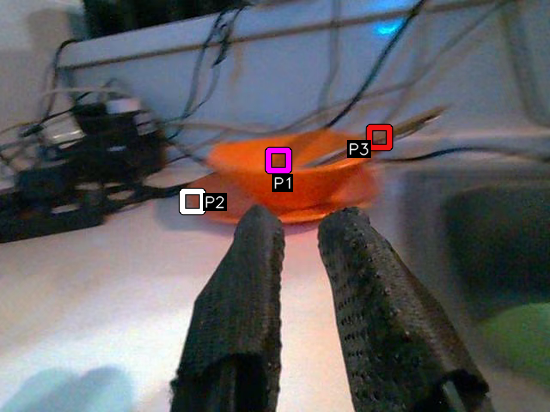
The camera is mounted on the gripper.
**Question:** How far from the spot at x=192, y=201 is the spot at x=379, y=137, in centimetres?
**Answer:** Approximately 21.8 centimeters.

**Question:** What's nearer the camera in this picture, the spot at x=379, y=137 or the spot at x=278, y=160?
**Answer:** The spot at x=379, y=137.

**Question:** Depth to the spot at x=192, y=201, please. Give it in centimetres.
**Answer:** Approximately 39.2 centimeters.

